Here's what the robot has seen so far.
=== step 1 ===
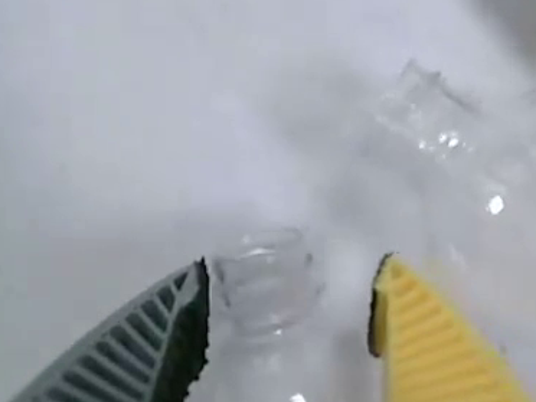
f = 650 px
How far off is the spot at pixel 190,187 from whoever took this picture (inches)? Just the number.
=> 5.5
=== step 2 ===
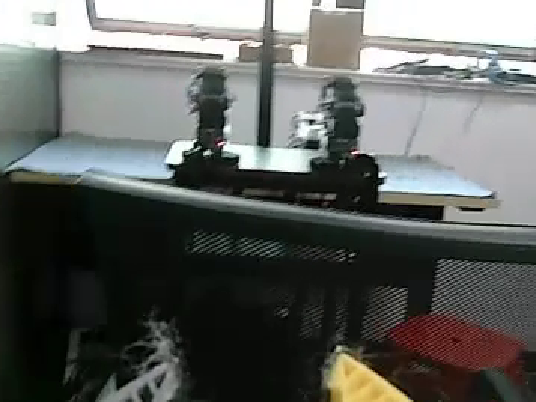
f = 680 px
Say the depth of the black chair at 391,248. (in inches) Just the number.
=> 20.8
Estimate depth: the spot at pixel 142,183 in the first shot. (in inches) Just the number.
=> 5.5
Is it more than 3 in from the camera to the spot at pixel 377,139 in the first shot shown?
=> Yes
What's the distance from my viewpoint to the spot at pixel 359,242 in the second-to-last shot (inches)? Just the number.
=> 5.5
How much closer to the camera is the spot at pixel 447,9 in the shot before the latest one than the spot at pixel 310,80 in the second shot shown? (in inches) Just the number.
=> 78.3
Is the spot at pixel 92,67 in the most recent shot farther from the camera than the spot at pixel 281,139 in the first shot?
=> Yes
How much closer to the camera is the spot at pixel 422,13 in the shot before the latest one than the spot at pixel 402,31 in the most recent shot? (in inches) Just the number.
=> 83.6
